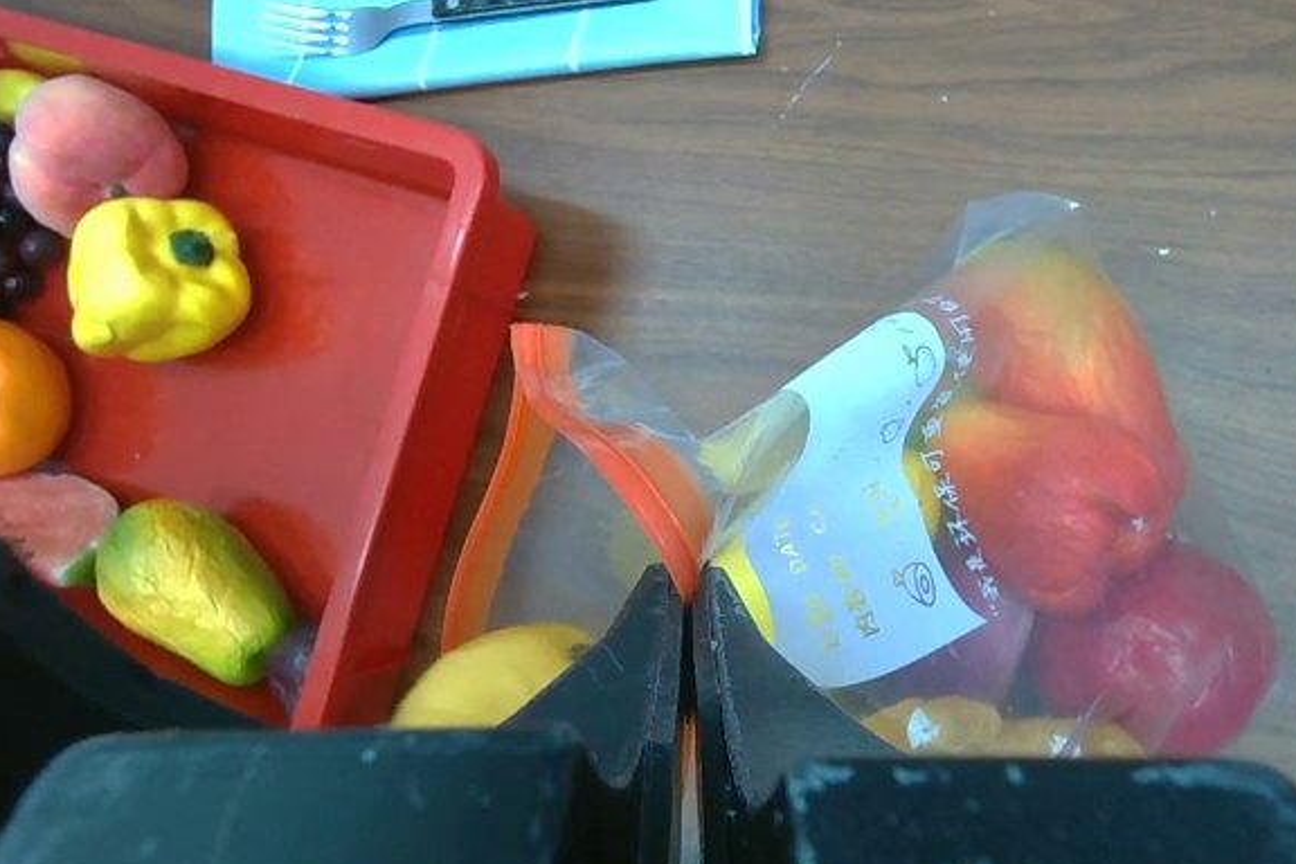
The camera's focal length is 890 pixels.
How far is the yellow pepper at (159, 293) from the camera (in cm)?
43.7
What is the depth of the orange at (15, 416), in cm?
48.8
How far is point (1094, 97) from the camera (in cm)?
34.2
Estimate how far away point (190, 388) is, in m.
0.48
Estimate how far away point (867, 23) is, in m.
0.37
